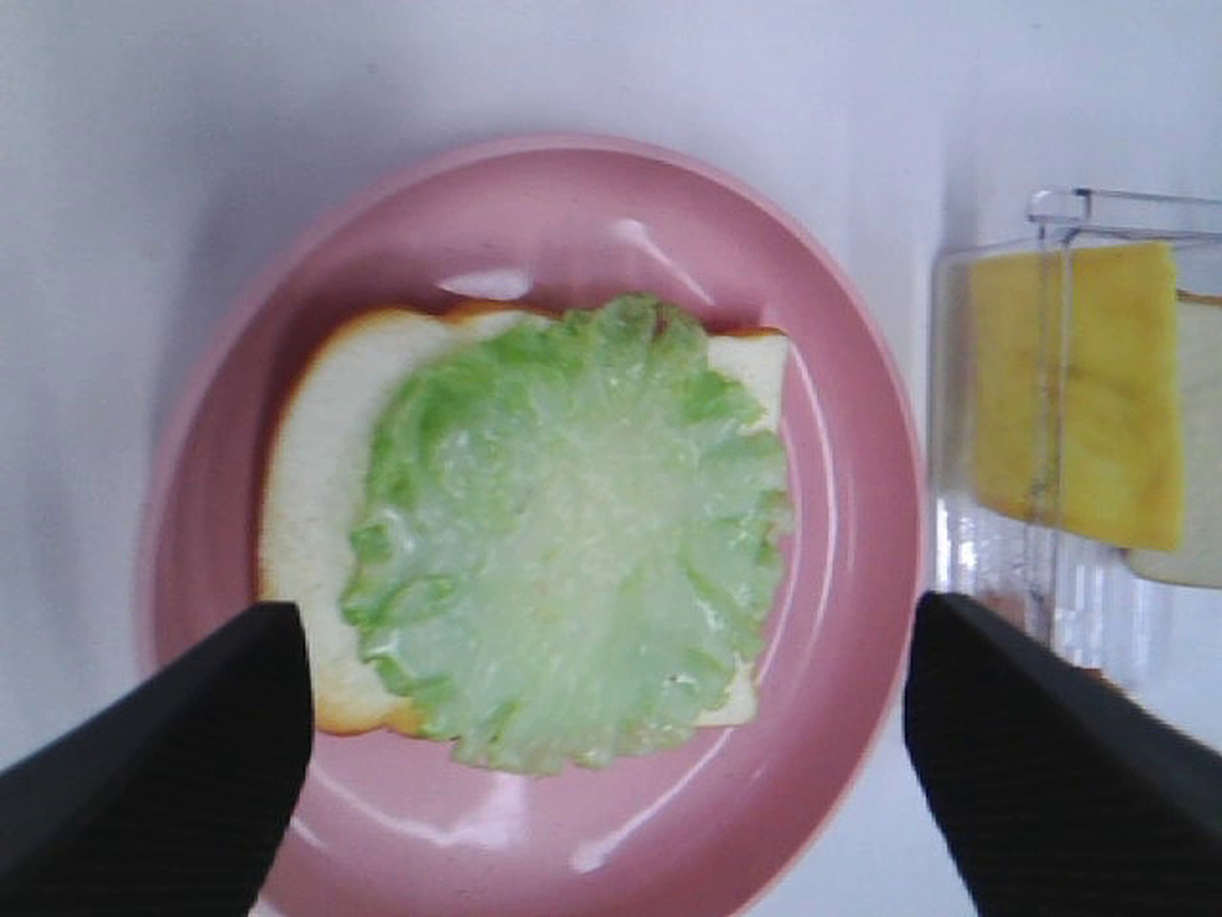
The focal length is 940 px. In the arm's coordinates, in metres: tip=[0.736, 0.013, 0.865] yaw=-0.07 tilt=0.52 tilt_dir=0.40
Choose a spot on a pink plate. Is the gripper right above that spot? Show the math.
Pink plate: at (562, 220)
Going straight down, the gripper lands at: (401, 508)
Offset right in the image ~ 0.046 m
Offset up in the image ~ 0.063 m
Image right, in the arm's axes = (cos(yaw), sin(yaw)) = (cos(-0.07), sin(-0.07)) = (0.998, -0.070)
Image up, in the arm's axes = (-sin(yaw), cos(yaw)) = (0.070, 0.998)
Move = offset right * image right + offset up * image up = 0.046 * (0.998, -0.070) + 0.063 * (0.070, 0.998) = (0.050, 0.060) m
Target = tip + move = (0.736, 0.013) + (0.050, 0.060) = (0.786, 0.073) m
Length of the move = sqrt(0.050**2 + 0.060**2) = 0.078 m
Lined up (within 0.02 m)? 0.078 >= 0.02, so no
